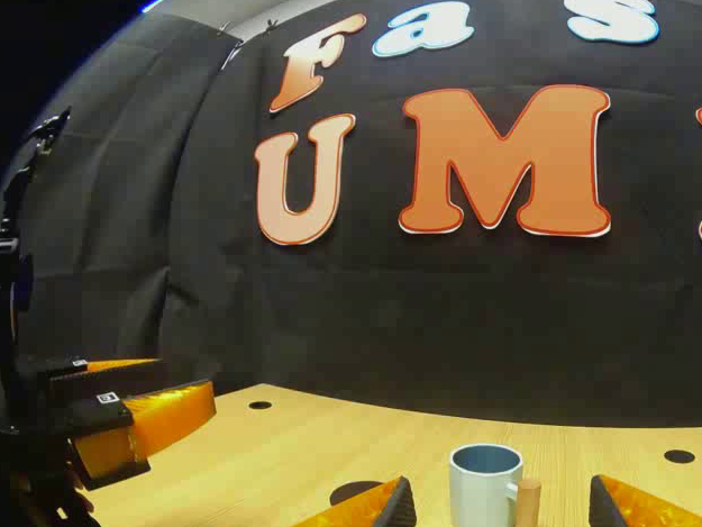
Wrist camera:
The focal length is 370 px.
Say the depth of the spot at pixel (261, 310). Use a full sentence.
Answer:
The depth at the spot at pixel (261, 310) is 92.8cm.
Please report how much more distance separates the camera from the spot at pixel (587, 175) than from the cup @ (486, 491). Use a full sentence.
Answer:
Along the optical axis, the spot at pixel (587, 175) is offset behind the cup @ (486, 491) by 22.1cm.
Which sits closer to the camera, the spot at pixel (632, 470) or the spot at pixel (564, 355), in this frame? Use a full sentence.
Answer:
Between the spot at pixel (632, 470) and the spot at pixel (564, 355), the lens is nearest to the spot at pixel (632, 470).
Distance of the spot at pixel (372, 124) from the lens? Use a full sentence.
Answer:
The spot at pixel (372, 124) appears at a camera distance of 71.1cm.
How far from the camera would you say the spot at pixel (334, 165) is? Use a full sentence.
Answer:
The estimated depth of the spot at pixel (334, 165) from the camera is 76.8cm.
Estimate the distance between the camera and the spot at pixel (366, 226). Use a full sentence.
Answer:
The spot at pixel (366, 226) lies at roughly 72.9cm from the camera.
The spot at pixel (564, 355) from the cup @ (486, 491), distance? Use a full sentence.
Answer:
A string stretched from the spot at pixel (564, 355) to the cup @ (486, 491) would measure 37.3cm.
